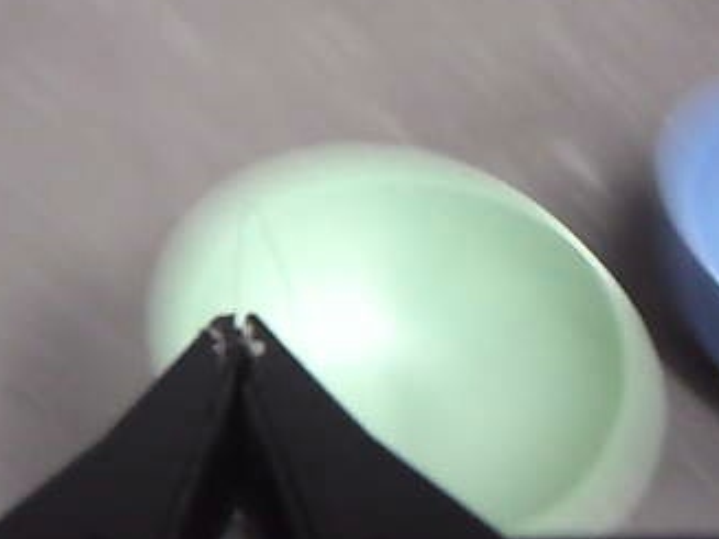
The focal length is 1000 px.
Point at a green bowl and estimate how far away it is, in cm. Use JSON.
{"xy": [443, 304], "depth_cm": 38.5}
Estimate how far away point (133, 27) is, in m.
0.564
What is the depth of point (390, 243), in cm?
38.5
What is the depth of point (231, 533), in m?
0.118
